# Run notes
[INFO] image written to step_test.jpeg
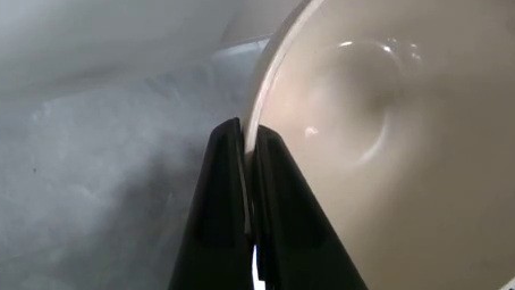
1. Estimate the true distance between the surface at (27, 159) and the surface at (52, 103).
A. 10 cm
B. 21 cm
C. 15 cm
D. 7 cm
A
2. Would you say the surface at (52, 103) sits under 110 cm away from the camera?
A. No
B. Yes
B
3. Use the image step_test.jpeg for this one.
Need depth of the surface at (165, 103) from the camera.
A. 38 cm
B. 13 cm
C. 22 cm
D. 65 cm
D
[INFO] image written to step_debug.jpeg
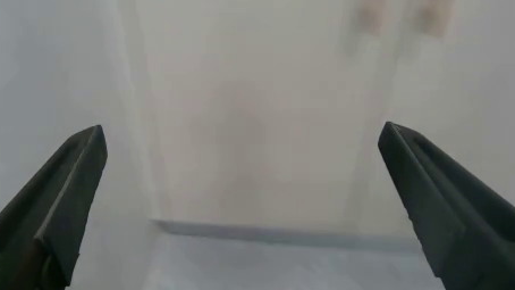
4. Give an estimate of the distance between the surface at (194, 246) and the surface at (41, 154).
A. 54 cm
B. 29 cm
A
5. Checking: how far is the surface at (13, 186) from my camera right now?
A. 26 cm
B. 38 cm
B
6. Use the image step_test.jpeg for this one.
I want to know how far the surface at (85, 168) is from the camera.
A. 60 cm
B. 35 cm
A
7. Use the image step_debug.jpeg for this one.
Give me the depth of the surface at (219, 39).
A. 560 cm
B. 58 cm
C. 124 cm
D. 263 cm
B
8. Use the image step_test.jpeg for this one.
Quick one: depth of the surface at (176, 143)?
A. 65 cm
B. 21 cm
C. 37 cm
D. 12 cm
A
